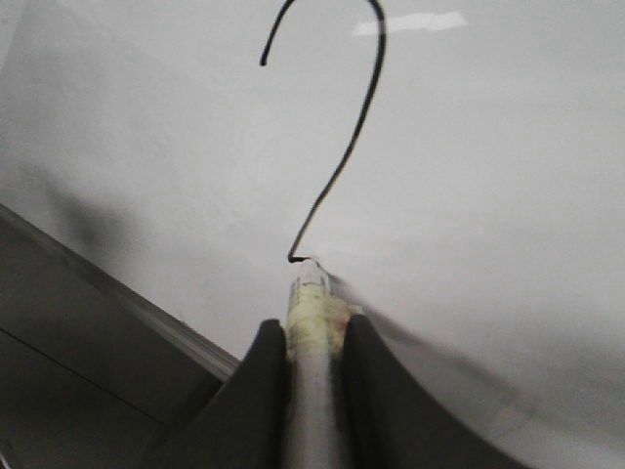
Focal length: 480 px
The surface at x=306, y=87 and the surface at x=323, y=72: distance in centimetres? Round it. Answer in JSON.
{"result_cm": 1}
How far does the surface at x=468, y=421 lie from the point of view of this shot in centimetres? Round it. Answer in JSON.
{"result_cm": 17}
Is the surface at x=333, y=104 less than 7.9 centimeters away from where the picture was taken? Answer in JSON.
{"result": false}
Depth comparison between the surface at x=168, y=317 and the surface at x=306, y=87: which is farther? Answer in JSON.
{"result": "surface at x=168, y=317"}
